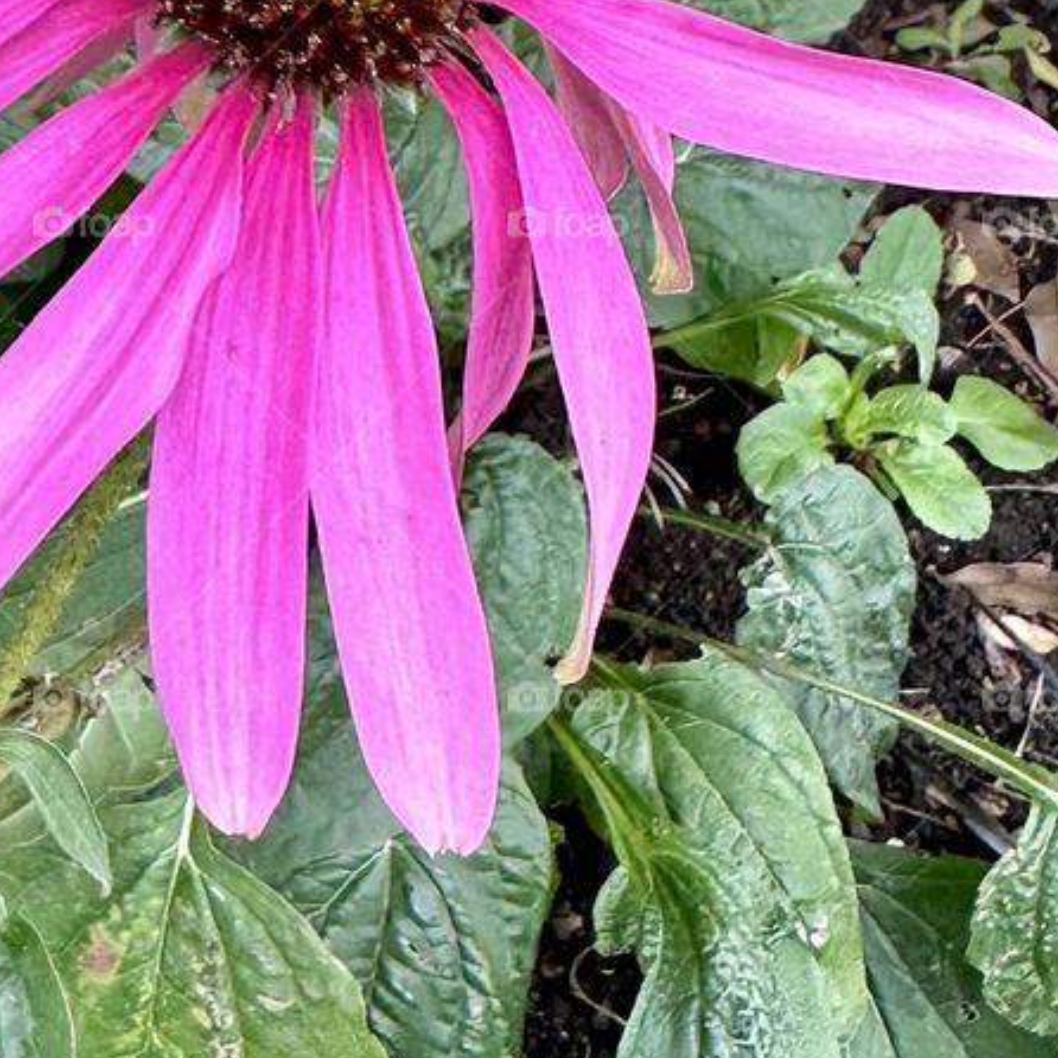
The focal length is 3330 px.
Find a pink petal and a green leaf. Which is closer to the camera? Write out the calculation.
Pink petal: pixel (397, 515), depth ~ 26.6 cm
Green leaf: pixel (717, 1006), depth ~ 40.3 cm
Depths: 26.6 < 40.3
Closer to the camera: pink petal
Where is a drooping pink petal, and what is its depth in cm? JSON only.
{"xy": [243, 504], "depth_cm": 26.8}
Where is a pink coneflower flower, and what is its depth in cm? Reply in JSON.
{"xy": [224, 233], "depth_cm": 28.8}
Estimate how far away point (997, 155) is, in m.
0.264
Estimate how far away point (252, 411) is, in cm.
27.4
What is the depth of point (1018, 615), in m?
0.515
